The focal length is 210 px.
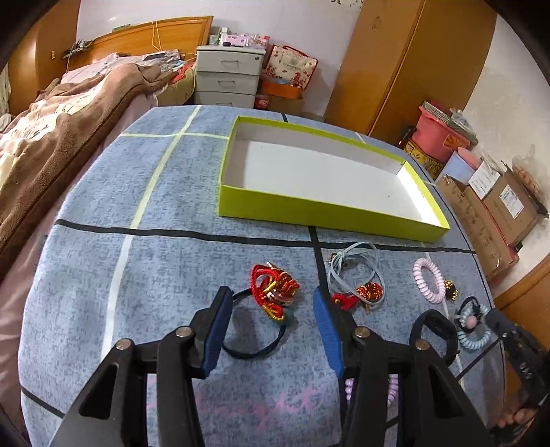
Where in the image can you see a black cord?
[264, 350]

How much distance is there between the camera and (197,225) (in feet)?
0.534

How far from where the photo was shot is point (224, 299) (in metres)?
0.102

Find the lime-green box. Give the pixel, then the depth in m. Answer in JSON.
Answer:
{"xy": [308, 206], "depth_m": 0.164}

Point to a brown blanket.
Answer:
(51,138)

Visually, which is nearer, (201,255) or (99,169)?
(201,255)

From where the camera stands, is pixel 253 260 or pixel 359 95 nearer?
pixel 253 260

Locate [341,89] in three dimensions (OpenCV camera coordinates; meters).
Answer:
(0.510, -1.071, 1.206)

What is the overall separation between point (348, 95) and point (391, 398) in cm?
153.1

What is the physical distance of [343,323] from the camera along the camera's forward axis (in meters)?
0.083

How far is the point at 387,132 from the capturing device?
909mm

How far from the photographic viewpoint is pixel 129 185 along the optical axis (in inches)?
6.77

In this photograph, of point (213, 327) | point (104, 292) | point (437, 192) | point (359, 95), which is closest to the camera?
point (213, 327)

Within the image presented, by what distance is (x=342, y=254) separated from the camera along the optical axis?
0.159 meters

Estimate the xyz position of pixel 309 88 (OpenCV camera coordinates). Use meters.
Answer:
(0.304, -1.206, 1.391)

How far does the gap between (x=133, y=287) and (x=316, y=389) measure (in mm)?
138

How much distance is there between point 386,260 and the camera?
183 millimetres

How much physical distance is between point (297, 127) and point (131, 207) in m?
0.220

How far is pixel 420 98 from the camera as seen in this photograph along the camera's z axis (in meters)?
0.700

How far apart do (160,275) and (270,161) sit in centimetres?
17.2
